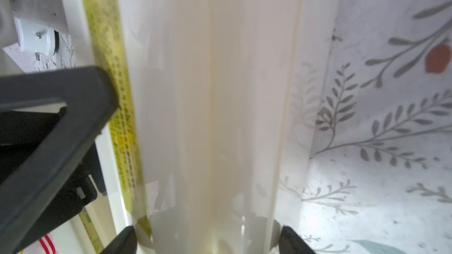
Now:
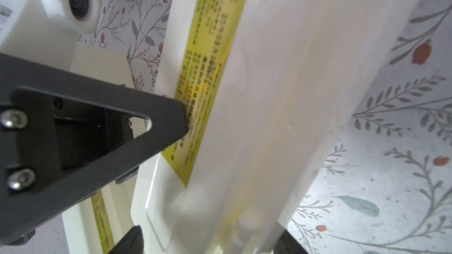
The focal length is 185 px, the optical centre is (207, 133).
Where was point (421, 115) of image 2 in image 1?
[451, 141]
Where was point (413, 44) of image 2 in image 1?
[423, 47]
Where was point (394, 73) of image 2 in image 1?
[403, 89]
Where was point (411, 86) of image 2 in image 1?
[430, 103]
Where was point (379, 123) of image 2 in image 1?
[393, 153]
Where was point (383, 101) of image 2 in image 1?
[394, 125]
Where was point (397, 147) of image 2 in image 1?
[423, 182]
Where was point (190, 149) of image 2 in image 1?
moved
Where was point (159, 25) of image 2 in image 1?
hidden
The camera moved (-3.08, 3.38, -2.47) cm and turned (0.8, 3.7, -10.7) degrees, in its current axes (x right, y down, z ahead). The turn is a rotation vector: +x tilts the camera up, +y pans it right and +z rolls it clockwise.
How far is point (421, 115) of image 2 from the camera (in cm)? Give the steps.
Match in image 1: (451, 141)
Lens distortion: small
Without the rotation = (451, 141) rotated by (-0.8, -3.7, 10.7) degrees = (416, 184)
Parallax in y = 184 - 115 = 69 px
Pixels from centre = 184 - 133 = 51 px
Depth = (focal length * move down - pixels from centre * move ahead) / parallax = (185 * 3.38 - 51 * (-2.47)) / 69 = (625.3 - (-125.97)) / 69 = 751.27 / 69 = 10.9 cm
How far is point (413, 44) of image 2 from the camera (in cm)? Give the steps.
Match in image 1: (423, 47)
Lens distortion: small, but non-square pixels can throw off triangulation
Estimated depth: about 11.0 cm
